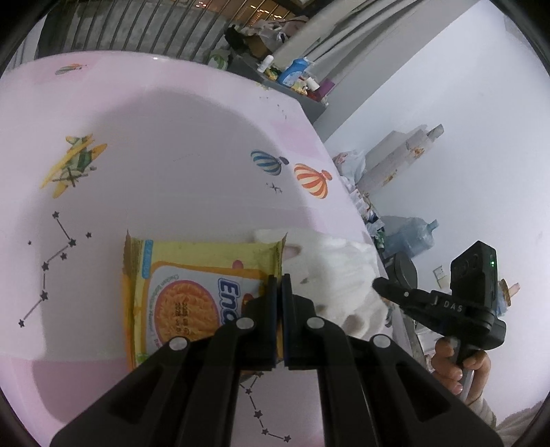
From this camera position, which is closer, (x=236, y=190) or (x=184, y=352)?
(x=184, y=352)

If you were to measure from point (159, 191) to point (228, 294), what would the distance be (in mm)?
94

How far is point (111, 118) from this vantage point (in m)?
0.141

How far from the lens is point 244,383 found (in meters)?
0.106

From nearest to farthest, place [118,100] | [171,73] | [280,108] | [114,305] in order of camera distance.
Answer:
[114,305] < [118,100] < [171,73] < [280,108]

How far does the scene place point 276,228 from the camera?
19.5 centimetres

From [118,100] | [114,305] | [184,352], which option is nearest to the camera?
[184,352]

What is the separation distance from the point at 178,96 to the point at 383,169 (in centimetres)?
161.0

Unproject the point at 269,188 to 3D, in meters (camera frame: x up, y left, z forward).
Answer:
(0.044, 0.006, 0.220)

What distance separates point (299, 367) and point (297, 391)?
0.086 m

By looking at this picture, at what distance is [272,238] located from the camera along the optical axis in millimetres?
184

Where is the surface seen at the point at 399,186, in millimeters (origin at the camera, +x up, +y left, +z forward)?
(358, -996, 1469)

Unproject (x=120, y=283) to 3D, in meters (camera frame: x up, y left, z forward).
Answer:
(-0.030, 0.088, 0.096)

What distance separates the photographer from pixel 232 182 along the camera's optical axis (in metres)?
0.194

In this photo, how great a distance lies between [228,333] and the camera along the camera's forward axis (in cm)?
7.1

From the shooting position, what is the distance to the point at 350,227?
282 mm

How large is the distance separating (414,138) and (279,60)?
3.591 feet

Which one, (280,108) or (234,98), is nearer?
(234,98)

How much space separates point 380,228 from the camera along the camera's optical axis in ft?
4.879

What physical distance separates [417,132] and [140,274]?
1775 mm

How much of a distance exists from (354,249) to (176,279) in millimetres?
207

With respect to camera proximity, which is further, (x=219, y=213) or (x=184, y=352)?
(x=219, y=213)

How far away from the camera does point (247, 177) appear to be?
209 millimetres
